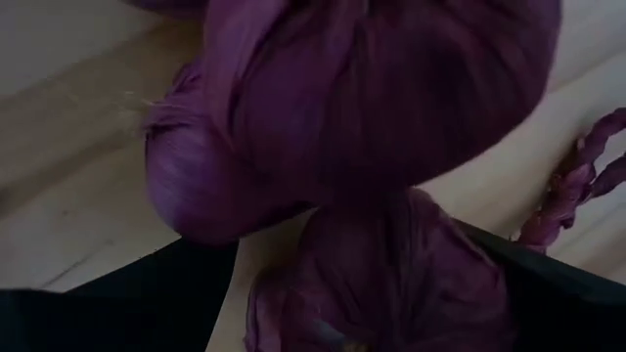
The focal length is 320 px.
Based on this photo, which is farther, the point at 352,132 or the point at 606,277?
the point at 606,277

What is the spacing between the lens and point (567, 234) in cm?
17.8

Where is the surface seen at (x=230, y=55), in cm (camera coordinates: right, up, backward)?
(-1.8, 2.6, -6.6)

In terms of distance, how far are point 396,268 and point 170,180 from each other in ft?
0.191

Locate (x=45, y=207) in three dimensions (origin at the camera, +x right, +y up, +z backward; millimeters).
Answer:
(-78, -8, -91)

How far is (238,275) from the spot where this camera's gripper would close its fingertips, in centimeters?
4.3

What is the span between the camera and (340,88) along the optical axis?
0.208ft

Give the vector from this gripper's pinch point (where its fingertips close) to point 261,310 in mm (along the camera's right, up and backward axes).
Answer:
(-29, -26, 0)

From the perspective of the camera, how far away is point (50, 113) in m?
0.086

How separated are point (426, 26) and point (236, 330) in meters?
0.119

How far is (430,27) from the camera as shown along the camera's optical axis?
0.060 m

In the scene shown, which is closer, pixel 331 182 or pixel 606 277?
pixel 331 182

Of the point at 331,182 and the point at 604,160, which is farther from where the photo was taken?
the point at 604,160

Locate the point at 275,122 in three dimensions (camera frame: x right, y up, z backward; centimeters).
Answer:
(-0.8, 1.2, -6.7)

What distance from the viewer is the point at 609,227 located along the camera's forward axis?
0.191 meters

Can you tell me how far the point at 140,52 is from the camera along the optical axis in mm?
89

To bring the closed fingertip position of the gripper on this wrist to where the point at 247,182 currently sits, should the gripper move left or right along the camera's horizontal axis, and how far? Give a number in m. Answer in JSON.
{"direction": "left", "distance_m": 0.027}

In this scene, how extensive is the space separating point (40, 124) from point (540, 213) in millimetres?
208

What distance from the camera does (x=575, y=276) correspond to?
0.217ft

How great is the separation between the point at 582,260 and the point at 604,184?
0.057 m

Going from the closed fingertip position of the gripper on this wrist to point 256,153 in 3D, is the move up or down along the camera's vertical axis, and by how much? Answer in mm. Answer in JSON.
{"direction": "up", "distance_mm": 25}

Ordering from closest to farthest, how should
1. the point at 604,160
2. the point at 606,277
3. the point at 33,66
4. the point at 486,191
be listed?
the point at 33,66 → the point at 486,191 → the point at 604,160 → the point at 606,277

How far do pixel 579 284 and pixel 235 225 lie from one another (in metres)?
0.077

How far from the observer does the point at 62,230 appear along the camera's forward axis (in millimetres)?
94

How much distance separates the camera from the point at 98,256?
99 mm

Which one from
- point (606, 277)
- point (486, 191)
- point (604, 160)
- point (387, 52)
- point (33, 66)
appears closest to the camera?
point (387, 52)

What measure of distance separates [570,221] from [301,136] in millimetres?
168
